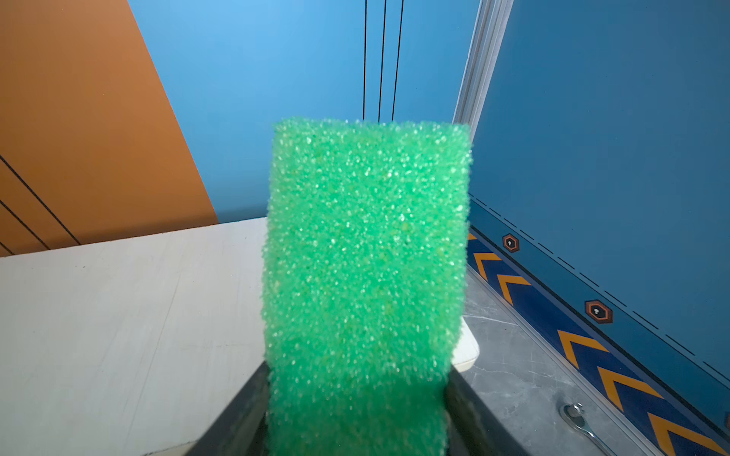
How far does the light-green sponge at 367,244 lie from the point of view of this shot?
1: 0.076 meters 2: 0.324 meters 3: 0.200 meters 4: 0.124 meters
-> 1
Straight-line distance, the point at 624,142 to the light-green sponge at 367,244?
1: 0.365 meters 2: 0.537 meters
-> 2
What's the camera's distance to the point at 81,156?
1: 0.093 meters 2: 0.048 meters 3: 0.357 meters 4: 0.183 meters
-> 3
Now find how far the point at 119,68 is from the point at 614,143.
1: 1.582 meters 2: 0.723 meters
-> 2
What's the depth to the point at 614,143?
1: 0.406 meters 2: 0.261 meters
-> 1
